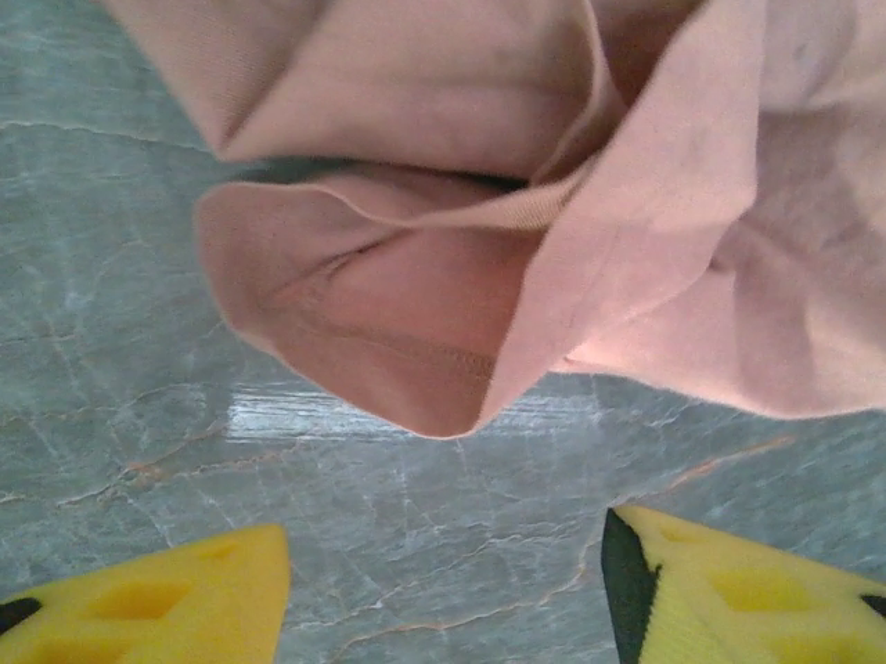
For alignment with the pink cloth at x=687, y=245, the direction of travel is right.
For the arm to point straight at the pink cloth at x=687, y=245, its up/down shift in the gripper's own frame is 3.4cm up.
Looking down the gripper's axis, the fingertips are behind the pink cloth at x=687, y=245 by 5.9cm.
